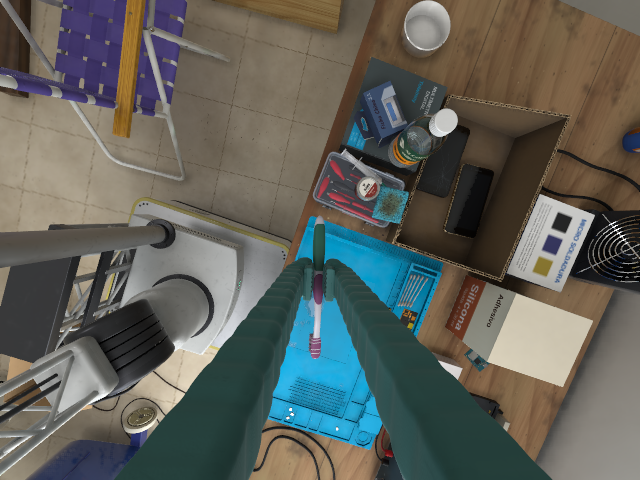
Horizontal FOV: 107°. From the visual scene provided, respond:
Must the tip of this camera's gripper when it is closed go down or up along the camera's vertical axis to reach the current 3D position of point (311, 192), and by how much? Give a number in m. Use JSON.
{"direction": "up", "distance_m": 0.144}

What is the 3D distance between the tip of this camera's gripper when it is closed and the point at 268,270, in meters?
0.709

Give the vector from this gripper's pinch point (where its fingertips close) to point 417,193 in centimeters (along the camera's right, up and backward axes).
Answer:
(20.2, 14.3, -19.1)

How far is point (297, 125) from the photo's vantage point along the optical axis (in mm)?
1195

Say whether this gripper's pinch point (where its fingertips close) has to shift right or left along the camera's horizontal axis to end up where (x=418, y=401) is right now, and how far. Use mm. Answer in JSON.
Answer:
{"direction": "right", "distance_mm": 33}

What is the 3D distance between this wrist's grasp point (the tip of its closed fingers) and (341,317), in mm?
246

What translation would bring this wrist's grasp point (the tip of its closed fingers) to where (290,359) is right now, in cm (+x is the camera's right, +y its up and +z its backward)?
(-6.2, -21.0, -21.6)

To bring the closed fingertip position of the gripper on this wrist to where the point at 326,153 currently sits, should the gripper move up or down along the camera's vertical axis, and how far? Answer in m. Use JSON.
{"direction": "up", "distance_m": 0.222}

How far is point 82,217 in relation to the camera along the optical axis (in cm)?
120.4

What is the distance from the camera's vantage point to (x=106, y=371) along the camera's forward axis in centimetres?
43.1

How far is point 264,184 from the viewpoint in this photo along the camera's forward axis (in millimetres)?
1216

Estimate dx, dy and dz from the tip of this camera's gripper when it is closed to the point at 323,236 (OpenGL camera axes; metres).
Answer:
(0.006, 0.052, -0.001)

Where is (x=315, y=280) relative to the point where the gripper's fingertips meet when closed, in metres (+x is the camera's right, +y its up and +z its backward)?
(-0.004, -0.003, 0.000)

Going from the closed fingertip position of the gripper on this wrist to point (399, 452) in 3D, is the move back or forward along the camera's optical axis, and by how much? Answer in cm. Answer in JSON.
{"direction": "back", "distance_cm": 21.8}

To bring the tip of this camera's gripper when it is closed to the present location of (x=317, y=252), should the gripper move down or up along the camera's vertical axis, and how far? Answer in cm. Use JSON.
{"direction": "up", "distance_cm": 3.2}

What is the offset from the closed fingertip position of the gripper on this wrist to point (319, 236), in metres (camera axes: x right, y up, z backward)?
(0.001, 0.052, 0.000)

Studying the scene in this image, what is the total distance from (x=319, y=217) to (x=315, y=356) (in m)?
0.179

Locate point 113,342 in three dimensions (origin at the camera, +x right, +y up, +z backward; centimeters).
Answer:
(-39.7, -19.7, -45.9)
